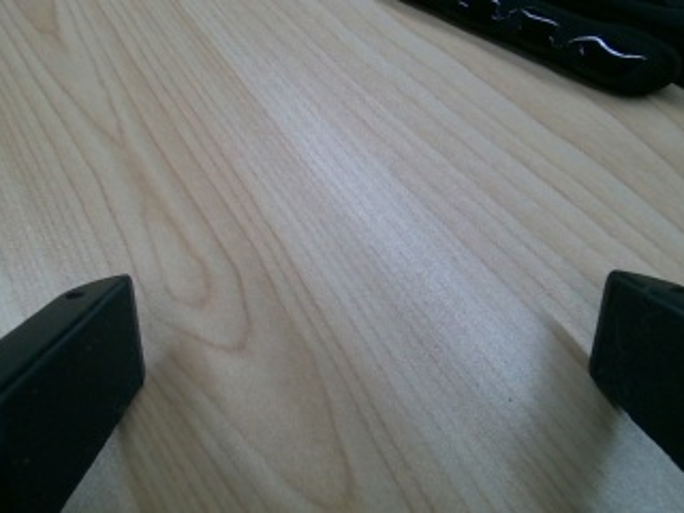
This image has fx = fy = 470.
dist the point at x=159, y=78 to the point at x=165, y=462 (cm)?
10.4 cm.
Depth to the point at x=225, y=315, please. Measure in cm.
10.0 cm.
How far into the scene is the point at x=469, y=304, counting from the camera (cm)?
10.3 cm.
Camera-to-point at x=238, y=462 range (cm)?
8.7 cm.
What's the camera's distance to the point at x=165, y=462 (cm)?
8.6 cm.
Give me the range from the camera to the point at x=603, y=358. Measure in cm.
8.4 cm.
From where this photo was taken, how far away is the point at x=340, y=187 (cm)?
11.7 cm.
